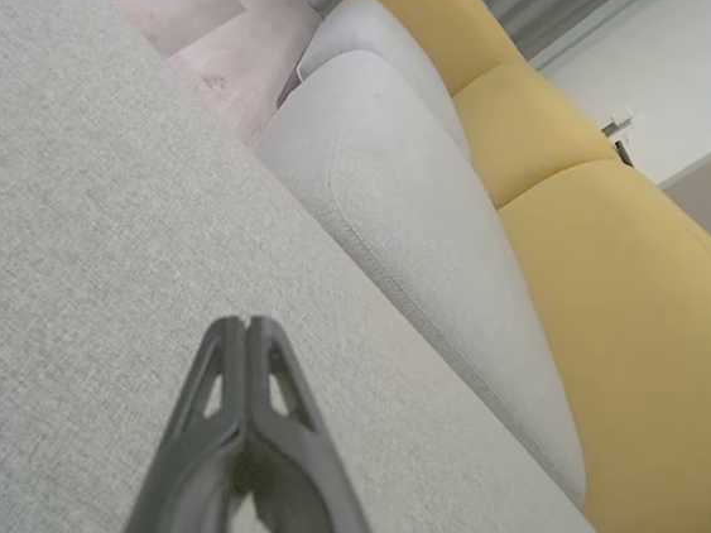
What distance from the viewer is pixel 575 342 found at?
1.17m

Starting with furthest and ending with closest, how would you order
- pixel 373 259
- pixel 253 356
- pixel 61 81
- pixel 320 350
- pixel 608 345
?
1. pixel 608 345
2. pixel 373 259
3. pixel 320 350
4. pixel 61 81
5. pixel 253 356

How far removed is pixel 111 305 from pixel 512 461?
35.7cm

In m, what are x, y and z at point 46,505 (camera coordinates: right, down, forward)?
(-0.079, 0.062, 0.146)

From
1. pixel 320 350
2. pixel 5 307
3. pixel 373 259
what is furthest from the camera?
pixel 373 259

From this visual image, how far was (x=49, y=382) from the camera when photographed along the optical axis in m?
0.17

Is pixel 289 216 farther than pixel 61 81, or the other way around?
pixel 289 216

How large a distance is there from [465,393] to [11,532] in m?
0.39

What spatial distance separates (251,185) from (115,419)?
218 mm

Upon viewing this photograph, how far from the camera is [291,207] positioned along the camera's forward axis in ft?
1.35

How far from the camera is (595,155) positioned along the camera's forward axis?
1751 millimetres

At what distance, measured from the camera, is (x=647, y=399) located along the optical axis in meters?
0.98

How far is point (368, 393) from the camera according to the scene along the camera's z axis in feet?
1.06

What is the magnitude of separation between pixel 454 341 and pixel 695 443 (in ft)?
1.34

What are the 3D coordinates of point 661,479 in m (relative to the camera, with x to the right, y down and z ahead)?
(0.393, 0.278, 0.867)

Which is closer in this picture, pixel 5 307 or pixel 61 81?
pixel 5 307

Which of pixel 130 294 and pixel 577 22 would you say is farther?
pixel 577 22

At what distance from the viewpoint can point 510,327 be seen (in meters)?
0.84

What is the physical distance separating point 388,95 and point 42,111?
1026 mm

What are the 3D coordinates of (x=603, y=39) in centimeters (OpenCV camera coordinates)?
(113.2, -105.7, 313.1)

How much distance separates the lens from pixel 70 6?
1.053ft

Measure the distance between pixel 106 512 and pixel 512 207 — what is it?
5.460 feet

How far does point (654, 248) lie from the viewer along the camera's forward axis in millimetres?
1257
